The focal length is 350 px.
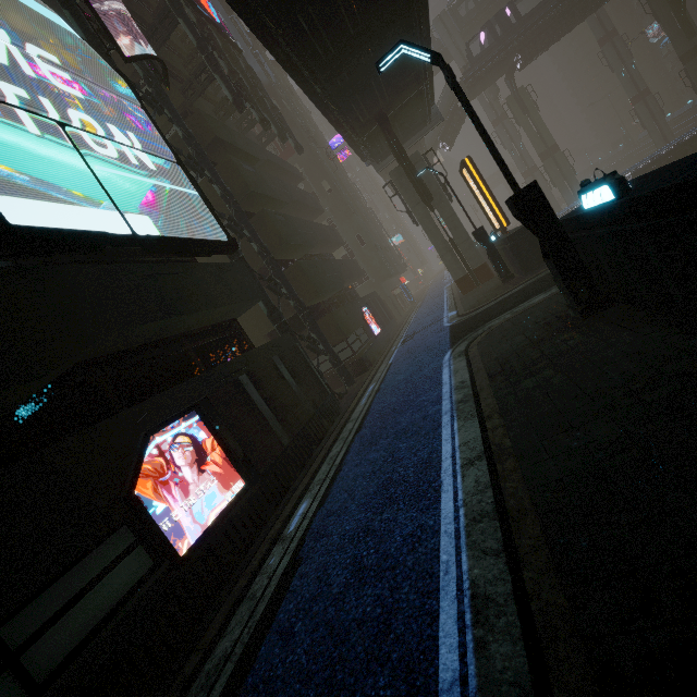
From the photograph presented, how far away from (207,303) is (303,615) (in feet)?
25.5

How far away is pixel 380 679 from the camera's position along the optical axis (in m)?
2.99

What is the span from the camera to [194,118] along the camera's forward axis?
16734 mm

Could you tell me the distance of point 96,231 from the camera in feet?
23.6

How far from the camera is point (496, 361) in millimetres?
8297

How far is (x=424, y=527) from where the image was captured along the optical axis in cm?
443

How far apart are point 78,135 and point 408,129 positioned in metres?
20.2

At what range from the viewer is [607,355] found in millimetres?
5570

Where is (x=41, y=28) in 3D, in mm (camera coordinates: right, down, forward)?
(-8185, -8534, 9305)

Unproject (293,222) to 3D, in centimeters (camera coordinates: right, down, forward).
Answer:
(-311, -711, 1969)

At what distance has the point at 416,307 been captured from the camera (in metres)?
35.8

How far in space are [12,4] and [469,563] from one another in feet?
50.9

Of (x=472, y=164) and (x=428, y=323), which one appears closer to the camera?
(x=472, y=164)

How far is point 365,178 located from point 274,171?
60098 mm

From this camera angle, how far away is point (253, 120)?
2291 centimetres

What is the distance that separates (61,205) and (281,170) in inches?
788

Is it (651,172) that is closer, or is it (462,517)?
(462,517)

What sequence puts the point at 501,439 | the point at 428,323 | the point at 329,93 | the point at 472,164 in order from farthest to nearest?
the point at 428,323 → the point at 472,164 → the point at 329,93 → the point at 501,439

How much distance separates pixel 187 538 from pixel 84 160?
28.2 ft

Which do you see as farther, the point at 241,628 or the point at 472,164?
the point at 472,164

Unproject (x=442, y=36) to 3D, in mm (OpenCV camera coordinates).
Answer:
(14006, -46388, 51812)

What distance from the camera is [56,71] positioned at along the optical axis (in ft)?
29.2

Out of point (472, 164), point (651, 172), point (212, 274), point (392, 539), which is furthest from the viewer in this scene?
point (472, 164)
